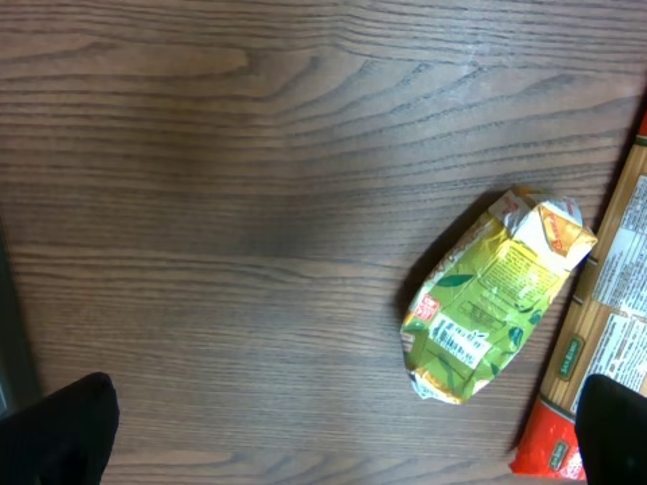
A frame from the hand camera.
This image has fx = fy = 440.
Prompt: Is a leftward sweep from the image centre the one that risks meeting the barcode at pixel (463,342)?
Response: no

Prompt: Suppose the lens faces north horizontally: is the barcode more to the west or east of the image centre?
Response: east

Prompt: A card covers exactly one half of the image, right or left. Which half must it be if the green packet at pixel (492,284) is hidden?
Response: right

